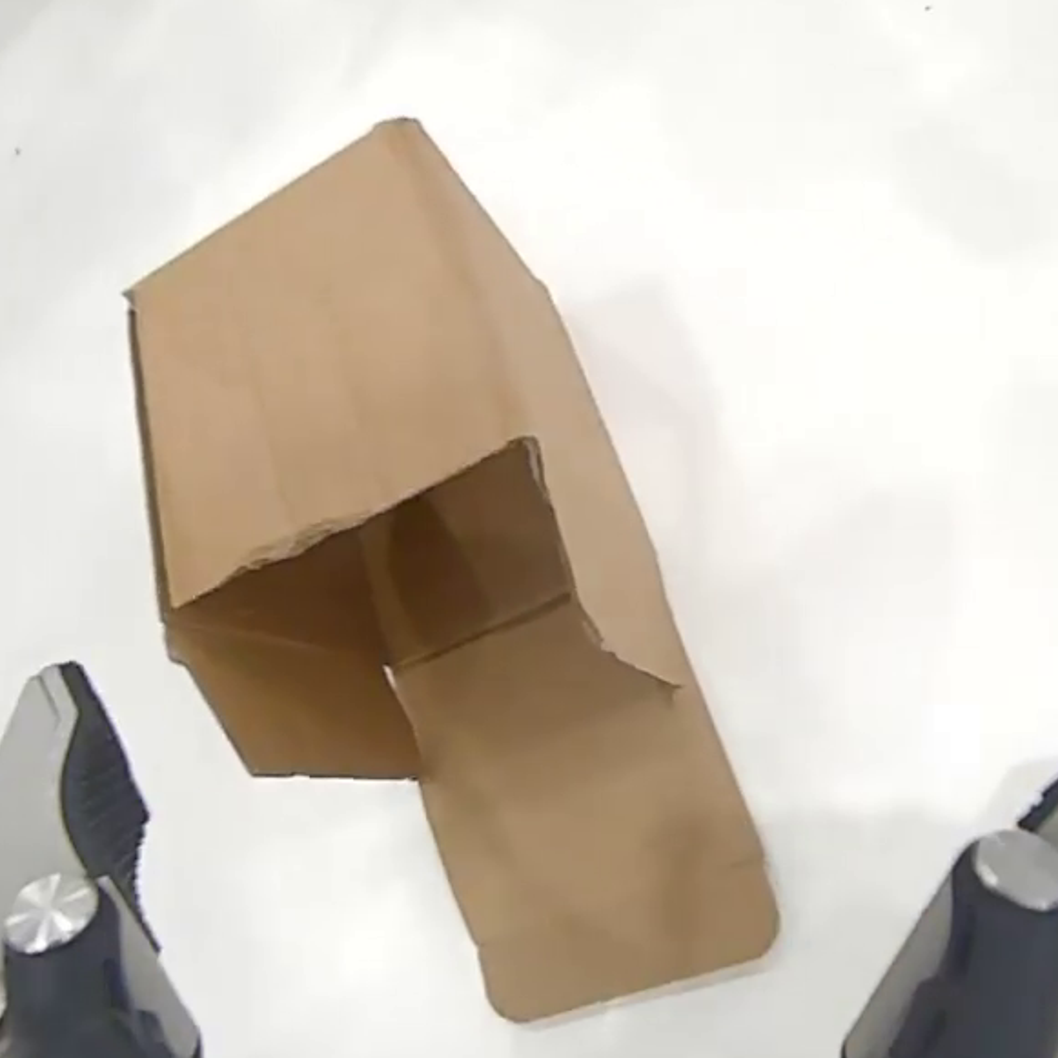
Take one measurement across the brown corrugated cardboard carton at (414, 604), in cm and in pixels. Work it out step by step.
Physical span: about 20.1 cm
Endpoints: (255, 207), (575, 1007)
Span in pixels = sqrt((575 - 255)^2 + (1007 - 207)^2) = 862 px
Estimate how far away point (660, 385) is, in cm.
23.7
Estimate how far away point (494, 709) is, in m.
0.234
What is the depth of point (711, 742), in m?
0.213
